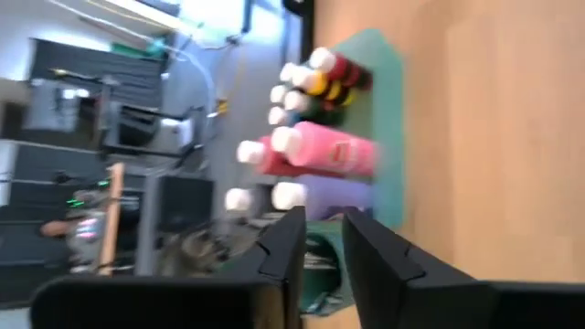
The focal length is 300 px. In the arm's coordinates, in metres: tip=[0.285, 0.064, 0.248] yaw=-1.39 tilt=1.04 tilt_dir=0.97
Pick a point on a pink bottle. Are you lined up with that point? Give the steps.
Pink bottle: pixel (317, 147)
Going straight down, the gripper lands at: (528, 242)
Gap right in the image: about -0.132 m
Gap up in the image: about 0.100 m
Image right, in the arm's axes = (cos(yaw), sin(yaw)) = (cos(-1.39), sin(-1.39)) = (0.180, -0.984)
Image up, in the arm's axes = (-sin(yaw), cos(yaw)) = (0.984, 0.180)
Move = gap right * image right + gap up * image up = -0.132 * (0.180, -0.984) + 0.100 * (0.984, 0.180) = (0.075, 0.148) m
New position = tip + move = (0.285, 0.064) + (0.075, 0.148) = (0.360, 0.212) m
Length of the move = sqrt(0.075^2 + 0.148^2) = 0.166 m
Lined up (within 0.02 m)? 0.166 >= 0.02, so no
